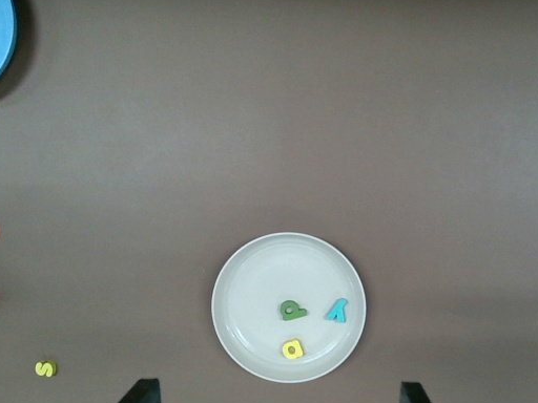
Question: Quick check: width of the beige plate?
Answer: 20 cm

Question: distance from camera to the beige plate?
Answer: Its depth is about 54 cm.

